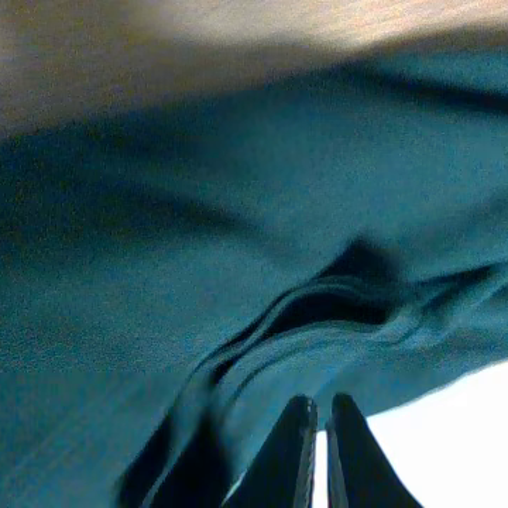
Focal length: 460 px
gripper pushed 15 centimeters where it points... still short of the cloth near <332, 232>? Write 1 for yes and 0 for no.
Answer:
0
